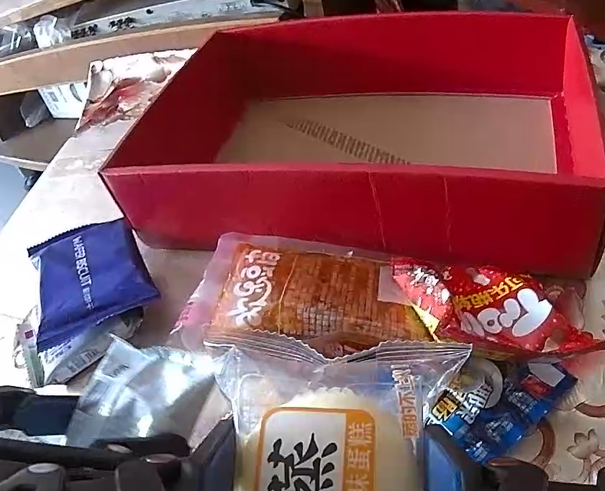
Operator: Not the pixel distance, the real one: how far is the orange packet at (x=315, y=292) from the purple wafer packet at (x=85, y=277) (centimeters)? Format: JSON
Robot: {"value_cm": 15}
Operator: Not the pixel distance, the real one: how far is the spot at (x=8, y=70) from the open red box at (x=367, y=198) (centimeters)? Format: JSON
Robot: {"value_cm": 66}
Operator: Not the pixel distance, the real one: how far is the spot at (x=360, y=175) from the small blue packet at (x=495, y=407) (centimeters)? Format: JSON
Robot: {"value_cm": 12}
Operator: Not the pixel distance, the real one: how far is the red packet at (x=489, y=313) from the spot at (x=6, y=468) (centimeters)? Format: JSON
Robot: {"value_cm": 19}
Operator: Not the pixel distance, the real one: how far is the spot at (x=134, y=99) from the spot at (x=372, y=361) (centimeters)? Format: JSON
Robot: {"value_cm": 47}
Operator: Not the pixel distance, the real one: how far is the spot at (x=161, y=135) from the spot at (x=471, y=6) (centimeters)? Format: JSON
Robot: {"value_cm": 35}
